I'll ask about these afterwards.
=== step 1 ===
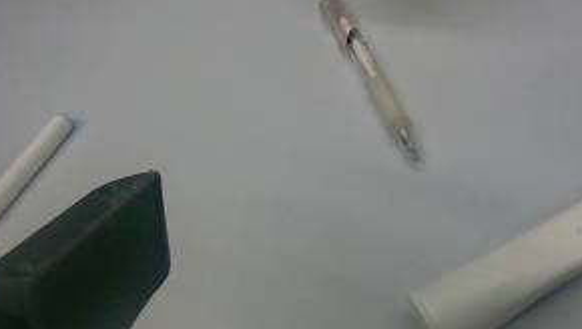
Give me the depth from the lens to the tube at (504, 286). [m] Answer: Approximately 0.136 meters.
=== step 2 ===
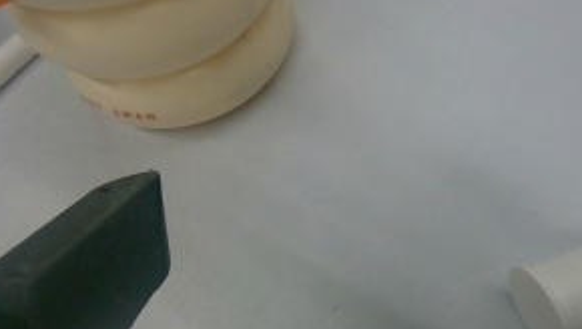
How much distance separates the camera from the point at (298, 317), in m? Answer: Approximately 0.146 meters.
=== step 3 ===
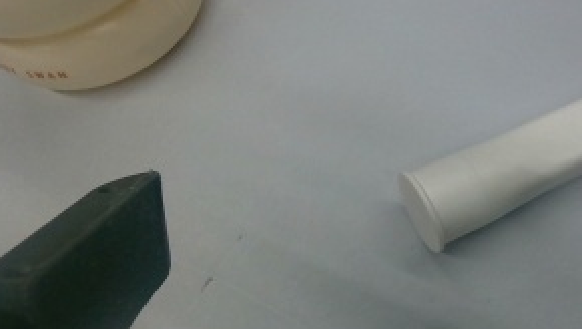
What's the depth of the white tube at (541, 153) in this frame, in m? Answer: Approximately 0.117 meters.
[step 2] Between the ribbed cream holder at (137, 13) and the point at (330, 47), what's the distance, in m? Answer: Approximately 0.092 meters.
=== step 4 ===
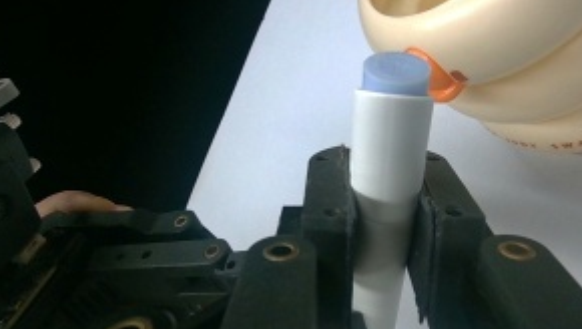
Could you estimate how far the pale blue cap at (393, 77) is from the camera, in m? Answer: Approximately 0.077 meters.
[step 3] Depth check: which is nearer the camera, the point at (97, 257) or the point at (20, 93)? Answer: The point at (97, 257).
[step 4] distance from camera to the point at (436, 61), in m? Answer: Approximately 0.121 meters.
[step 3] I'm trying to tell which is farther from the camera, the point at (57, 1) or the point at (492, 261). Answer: The point at (57, 1).
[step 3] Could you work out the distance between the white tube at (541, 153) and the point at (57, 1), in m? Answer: Approximately 0.163 meters.
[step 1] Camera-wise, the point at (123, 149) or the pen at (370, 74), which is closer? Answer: The pen at (370, 74).
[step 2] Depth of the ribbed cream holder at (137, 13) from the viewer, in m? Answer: Approximately 0.136 meters.
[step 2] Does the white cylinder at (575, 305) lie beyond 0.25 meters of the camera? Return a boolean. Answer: False
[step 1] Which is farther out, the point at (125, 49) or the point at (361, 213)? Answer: The point at (125, 49).
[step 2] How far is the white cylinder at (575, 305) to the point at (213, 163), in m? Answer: Approximately 0.135 meters.
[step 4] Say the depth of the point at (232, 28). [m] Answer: Approximately 1.117 meters.
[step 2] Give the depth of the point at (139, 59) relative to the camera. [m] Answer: Approximately 0.146 meters.
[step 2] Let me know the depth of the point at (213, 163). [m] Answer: Approximately 0.182 meters.
